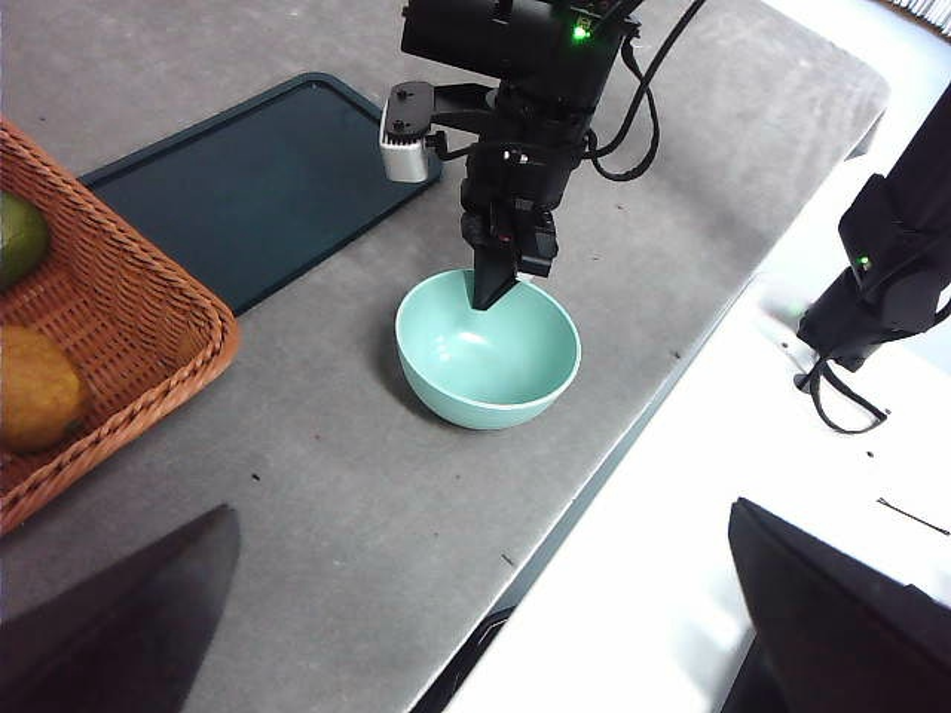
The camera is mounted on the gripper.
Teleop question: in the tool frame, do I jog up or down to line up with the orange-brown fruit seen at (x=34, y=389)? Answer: Down
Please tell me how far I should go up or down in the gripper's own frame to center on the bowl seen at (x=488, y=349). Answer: Down by 93 mm
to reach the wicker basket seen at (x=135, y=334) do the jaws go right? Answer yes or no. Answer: No
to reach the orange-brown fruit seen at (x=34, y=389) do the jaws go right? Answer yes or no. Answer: No
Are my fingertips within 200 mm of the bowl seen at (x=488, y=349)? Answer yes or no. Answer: No
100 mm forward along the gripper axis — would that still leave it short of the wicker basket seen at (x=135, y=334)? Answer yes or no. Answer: Yes
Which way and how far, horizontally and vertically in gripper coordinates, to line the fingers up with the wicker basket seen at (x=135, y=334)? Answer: Left by 219 mm and down by 63 mm
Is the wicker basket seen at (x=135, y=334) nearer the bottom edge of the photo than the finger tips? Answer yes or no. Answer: No
